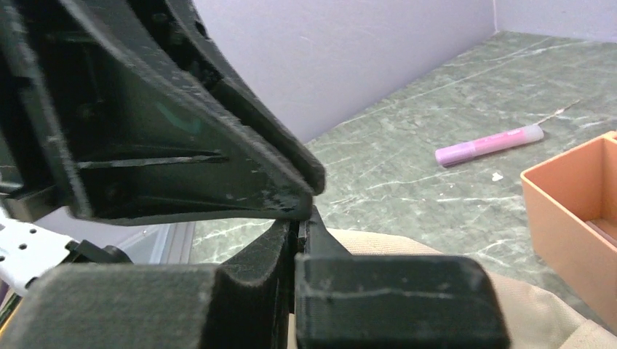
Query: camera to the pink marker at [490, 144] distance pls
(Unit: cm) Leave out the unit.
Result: 37.5
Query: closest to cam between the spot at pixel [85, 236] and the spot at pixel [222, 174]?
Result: spot at pixel [222, 174]
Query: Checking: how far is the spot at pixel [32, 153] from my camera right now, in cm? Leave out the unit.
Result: 10.4
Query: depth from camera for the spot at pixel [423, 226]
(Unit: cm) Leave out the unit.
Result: 34.8
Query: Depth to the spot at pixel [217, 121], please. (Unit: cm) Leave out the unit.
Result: 10.2
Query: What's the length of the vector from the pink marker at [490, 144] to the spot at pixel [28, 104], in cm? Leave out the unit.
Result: 40.9
